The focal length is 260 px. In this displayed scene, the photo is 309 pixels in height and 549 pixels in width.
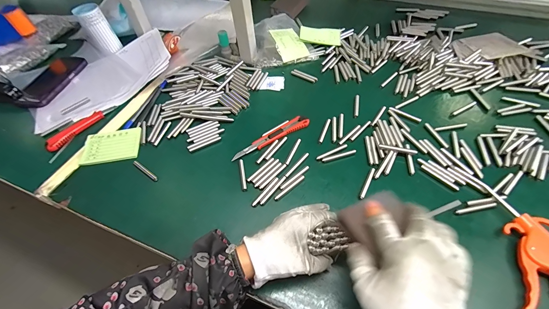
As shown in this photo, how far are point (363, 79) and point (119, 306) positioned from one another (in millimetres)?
548

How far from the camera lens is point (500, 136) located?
43.7 centimetres

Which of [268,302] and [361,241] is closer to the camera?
[361,241]

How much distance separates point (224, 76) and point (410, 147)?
1.319ft

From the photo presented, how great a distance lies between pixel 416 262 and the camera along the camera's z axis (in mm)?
223

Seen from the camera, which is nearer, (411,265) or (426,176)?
(411,265)

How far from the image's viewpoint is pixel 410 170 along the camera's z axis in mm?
403

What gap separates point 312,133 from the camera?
1.523ft

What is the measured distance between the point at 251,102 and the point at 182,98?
14.3 cm

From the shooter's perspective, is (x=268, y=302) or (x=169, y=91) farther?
(x=169, y=91)

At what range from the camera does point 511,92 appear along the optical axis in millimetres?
511

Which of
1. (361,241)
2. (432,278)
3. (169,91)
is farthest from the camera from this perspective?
(169,91)

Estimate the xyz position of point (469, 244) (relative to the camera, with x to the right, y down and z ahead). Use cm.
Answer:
(25.6, 11.8, 33.8)

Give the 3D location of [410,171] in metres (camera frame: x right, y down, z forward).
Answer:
(0.211, 0.027, 0.402)

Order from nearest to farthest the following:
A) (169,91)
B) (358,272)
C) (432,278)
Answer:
1. (432,278)
2. (358,272)
3. (169,91)

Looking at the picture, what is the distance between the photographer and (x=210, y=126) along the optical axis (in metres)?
0.489

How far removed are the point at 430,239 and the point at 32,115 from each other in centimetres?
76.6

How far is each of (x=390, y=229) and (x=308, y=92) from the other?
35.4 centimetres

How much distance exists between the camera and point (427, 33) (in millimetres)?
648

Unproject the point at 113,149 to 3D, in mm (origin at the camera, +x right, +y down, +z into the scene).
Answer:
(-291, -8, 477)

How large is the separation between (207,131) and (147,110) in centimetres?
14.9

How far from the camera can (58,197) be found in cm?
42.1

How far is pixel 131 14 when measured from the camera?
654 mm
